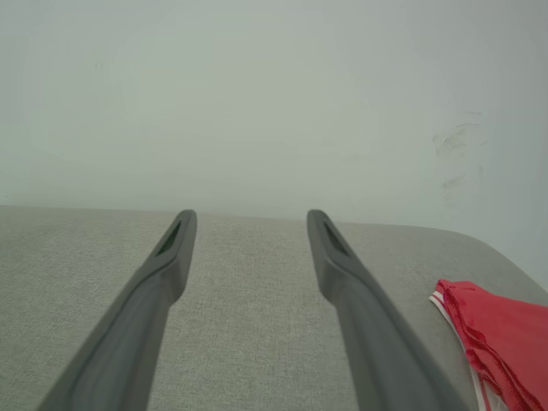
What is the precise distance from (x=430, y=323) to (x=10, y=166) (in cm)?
97.1

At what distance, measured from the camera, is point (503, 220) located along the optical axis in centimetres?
65.4

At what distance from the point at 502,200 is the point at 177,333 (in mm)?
705

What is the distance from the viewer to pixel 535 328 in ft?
0.838

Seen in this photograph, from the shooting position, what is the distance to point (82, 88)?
1.903ft

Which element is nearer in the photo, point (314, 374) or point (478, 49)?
point (314, 374)

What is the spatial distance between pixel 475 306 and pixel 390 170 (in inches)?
15.39

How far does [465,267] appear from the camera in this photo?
1.279ft

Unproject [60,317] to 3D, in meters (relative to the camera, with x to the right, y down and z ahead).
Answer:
(-0.211, 0.112, 0.256)

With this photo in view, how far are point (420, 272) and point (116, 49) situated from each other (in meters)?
0.678

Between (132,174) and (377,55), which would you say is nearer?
(377,55)

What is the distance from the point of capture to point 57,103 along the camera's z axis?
0.595 meters

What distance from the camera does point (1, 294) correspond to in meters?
0.275

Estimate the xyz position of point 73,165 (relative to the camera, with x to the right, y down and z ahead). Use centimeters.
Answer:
(-50.7, -10.1, 66.0)

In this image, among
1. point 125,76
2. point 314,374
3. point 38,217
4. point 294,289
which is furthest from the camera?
point 125,76

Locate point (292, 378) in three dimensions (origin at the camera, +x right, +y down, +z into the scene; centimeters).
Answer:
(1.5, 13.9, 22.7)

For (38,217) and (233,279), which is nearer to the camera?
(233,279)

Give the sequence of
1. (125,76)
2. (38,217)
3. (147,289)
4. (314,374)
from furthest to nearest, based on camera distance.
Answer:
1. (125,76)
2. (38,217)
3. (314,374)
4. (147,289)

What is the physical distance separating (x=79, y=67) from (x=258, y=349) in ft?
2.206

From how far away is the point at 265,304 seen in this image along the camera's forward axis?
29.2cm

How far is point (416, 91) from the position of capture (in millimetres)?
553

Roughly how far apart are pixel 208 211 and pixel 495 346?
577 mm

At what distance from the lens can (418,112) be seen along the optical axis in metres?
0.569
